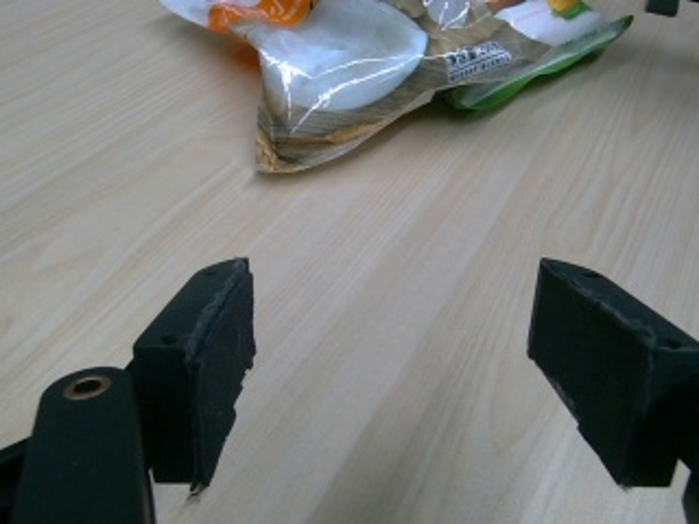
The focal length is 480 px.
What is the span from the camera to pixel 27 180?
22.3cm

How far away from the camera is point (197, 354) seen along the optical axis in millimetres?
69

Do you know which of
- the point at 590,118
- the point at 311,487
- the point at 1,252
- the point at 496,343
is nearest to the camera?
the point at 311,487

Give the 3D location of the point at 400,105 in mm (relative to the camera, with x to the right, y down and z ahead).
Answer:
(25, -75, 227)

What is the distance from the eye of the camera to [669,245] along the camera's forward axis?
20.2 cm

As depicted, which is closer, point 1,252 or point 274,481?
point 274,481

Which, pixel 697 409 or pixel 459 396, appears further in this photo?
pixel 459 396

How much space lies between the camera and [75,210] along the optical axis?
0.693ft

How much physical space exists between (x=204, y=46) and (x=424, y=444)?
0.275 metres

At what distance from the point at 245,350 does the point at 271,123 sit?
152mm

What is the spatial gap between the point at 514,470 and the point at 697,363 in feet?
0.300

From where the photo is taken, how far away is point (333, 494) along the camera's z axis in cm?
14.0

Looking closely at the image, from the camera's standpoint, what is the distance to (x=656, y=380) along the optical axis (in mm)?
69

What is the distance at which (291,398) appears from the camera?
158 mm

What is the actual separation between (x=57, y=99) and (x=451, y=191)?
224 millimetres

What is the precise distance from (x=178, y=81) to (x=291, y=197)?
0.122m

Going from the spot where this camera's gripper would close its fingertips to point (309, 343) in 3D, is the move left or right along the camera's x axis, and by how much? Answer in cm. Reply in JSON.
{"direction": "left", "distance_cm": 2.5}

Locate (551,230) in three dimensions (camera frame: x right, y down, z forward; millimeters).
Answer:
(89, -14, 207)

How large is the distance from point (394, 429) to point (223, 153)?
0.157m

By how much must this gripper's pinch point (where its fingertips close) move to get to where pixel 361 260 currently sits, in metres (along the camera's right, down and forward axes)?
(-0.005, -0.008, 0.081)

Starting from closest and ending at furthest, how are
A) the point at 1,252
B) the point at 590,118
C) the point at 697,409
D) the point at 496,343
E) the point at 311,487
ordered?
1. the point at 697,409
2. the point at 311,487
3. the point at 496,343
4. the point at 1,252
5. the point at 590,118

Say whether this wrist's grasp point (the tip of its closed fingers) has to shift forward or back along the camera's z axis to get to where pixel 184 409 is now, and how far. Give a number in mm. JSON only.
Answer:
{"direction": "back", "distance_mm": 44}

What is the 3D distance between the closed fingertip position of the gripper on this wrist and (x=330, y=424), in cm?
6.2

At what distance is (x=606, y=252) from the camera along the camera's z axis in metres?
0.199

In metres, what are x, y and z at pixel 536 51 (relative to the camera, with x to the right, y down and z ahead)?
(0.098, -0.111, 0.247)

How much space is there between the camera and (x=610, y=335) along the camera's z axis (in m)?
0.077

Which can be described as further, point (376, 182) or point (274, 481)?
point (376, 182)
